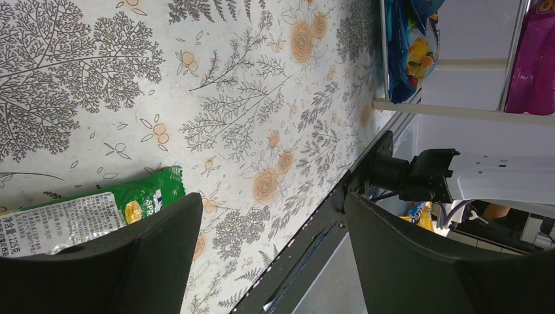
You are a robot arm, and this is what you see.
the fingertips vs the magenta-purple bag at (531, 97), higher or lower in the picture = lower
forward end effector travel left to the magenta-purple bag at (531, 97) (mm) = 214
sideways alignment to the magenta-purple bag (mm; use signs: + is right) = +330
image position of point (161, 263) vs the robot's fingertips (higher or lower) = lower
